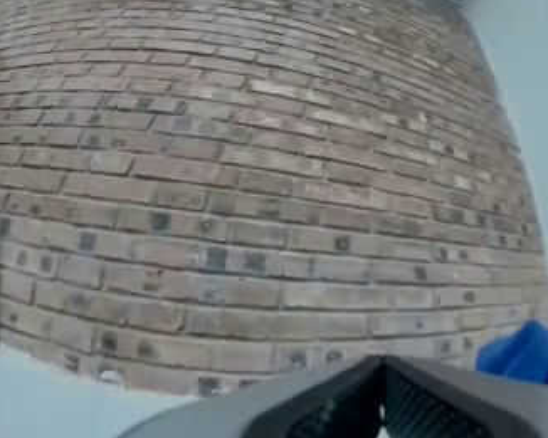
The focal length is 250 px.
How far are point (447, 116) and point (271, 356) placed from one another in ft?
2.901

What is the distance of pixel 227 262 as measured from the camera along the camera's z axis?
1.645 ft

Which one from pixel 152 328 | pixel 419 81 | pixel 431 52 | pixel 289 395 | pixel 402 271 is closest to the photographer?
pixel 289 395

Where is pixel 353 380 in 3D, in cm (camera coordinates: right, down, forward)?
(2.5, 5.8, 7.7)

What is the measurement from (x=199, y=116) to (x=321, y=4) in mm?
724

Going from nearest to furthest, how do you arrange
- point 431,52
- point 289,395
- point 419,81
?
point 289,395 → point 419,81 → point 431,52

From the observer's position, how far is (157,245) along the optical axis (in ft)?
1.662

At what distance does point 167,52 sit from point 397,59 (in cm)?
75.0

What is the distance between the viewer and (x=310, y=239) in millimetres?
523

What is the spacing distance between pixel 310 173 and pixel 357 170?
0.388 feet

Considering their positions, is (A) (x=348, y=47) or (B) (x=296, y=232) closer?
(B) (x=296, y=232)

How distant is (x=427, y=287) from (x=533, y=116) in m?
0.902

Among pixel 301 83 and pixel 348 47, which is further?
pixel 348 47

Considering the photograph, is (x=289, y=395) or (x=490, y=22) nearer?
(x=289, y=395)

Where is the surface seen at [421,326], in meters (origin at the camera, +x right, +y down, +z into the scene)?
(0.310, 0.244, 0.462)

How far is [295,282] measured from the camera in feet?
1.615

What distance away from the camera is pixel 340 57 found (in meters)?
0.727

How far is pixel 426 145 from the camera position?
634 mm

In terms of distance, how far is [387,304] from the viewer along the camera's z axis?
479 mm

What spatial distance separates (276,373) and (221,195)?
0.363m

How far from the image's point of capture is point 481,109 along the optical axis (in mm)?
731

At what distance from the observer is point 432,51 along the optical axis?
2.699 ft

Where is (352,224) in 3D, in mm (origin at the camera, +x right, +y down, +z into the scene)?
(169, 10, 538)
